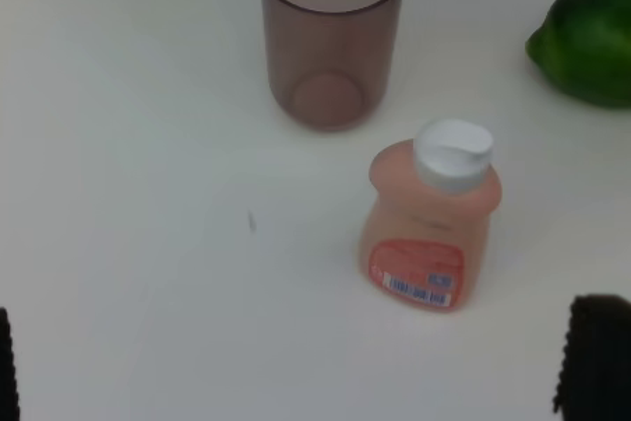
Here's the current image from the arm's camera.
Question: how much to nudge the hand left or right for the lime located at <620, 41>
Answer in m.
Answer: 0.174 to the right

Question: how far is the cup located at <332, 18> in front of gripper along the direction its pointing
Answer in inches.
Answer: 10.1

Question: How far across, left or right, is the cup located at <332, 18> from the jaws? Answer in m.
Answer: 0.028 to the right

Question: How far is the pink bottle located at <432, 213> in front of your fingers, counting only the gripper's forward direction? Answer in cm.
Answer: 18.4

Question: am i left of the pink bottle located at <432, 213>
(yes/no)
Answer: yes

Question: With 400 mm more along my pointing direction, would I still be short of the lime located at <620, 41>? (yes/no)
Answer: no

